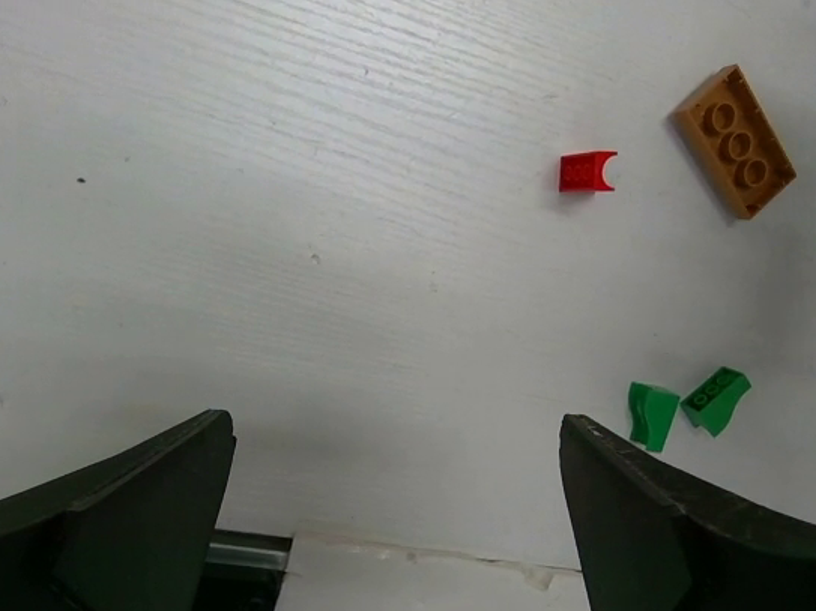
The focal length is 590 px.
[request] In Hebrew reading order, which of the small red lego at pixel <580, 170> or the orange lego at pixel <723, 125> would be read first?
[reply] The orange lego
[request] If the picture were reflected across its vertical centre line, is the small red lego at pixel <580, 170> then to the right or left of the orange lego at pixel <723, 125>?
[reply] Right
